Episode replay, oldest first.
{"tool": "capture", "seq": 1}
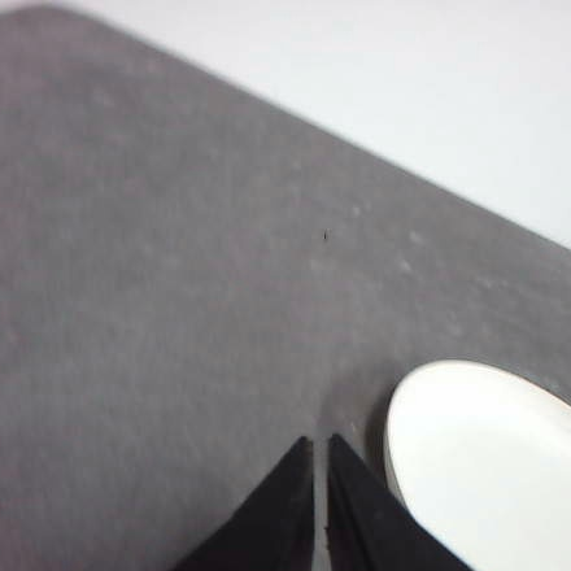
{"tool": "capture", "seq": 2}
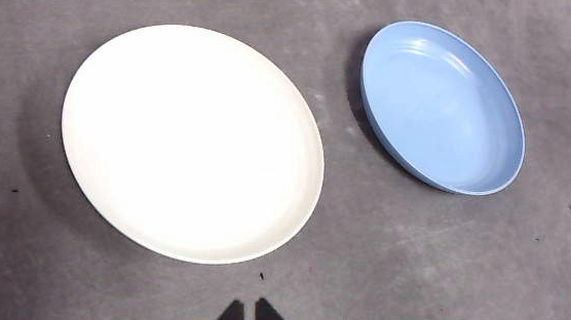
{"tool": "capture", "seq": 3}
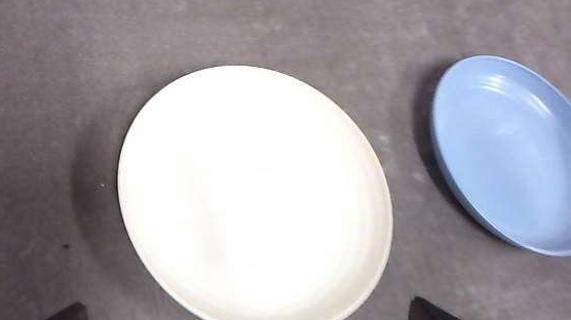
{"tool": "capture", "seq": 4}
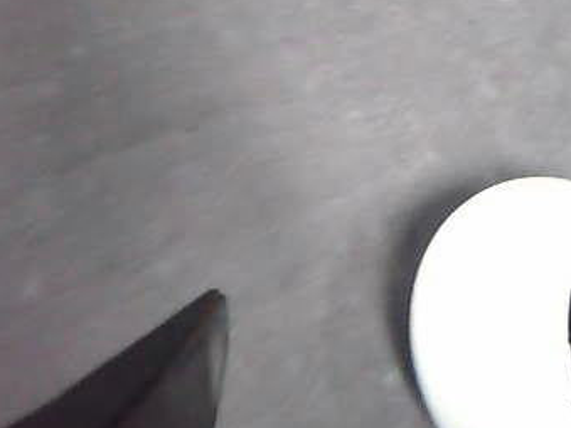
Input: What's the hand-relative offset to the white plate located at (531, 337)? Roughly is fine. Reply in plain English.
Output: Your fingertips get to the white plate located at (531, 337) if you move the hand 80 mm to the right, 218 mm down and 293 mm forward.
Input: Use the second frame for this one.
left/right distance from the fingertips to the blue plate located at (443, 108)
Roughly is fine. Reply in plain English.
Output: The lateral offset of the blue plate located at (443, 108) from the gripper fingertips is 206 mm to the right.
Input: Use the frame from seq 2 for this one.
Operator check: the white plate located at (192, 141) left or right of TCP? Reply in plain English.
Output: To reach the white plate located at (192, 141), the hand has to go left.
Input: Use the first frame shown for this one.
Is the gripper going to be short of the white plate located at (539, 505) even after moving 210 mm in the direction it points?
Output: no
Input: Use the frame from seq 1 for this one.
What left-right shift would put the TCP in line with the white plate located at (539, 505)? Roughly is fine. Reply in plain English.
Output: In the left-right direction, the white plate located at (539, 505) is displaced from the claw by 119 mm to the right.
